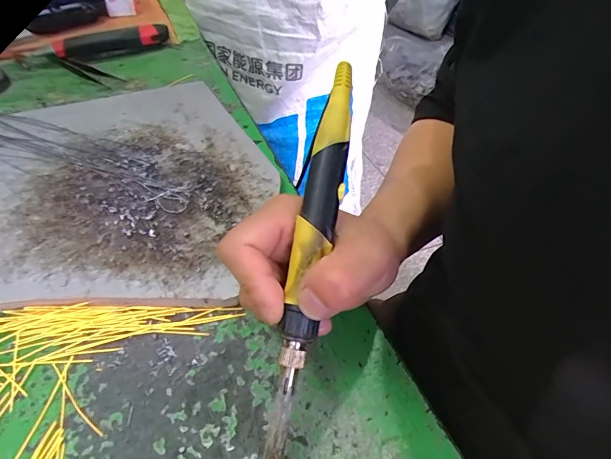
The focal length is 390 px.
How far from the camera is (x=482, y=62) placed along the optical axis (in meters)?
0.209

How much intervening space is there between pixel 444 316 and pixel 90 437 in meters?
0.213

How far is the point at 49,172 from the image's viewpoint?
0.313 m

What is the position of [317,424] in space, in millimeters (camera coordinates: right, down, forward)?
(6, 100, 201)

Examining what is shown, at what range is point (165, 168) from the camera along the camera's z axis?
1.061ft

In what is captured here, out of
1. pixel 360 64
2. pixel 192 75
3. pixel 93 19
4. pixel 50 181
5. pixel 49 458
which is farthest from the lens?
pixel 360 64

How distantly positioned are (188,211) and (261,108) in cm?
39.6

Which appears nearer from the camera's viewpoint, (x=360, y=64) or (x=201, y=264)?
(x=201, y=264)

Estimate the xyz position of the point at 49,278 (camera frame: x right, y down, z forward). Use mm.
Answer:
(-158, 30, 241)

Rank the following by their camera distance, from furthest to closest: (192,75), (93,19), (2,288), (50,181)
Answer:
1. (93,19)
2. (192,75)
3. (50,181)
4. (2,288)

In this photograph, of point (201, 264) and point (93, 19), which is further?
point (93, 19)

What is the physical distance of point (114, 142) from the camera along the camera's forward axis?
34.6 centimetres

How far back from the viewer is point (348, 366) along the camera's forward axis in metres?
0.223

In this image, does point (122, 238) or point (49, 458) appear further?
point (122, 238)

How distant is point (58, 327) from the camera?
0.228 m

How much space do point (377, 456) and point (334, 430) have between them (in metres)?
0.024

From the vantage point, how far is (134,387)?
0.684 feet

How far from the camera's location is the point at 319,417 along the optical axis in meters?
0.203

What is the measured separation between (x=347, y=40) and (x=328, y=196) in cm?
51.2

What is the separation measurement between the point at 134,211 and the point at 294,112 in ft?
1.477

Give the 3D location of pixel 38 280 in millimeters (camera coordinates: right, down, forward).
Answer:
(-164, 31, 240)

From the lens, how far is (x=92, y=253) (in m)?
0.257

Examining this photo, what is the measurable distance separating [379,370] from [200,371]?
101mm
